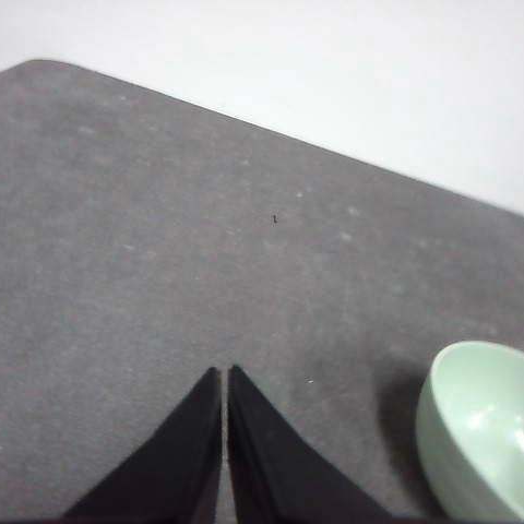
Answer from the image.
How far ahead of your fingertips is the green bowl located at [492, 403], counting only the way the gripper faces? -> Approximately 0.148 metres.
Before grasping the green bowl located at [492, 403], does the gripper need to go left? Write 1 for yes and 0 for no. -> 0
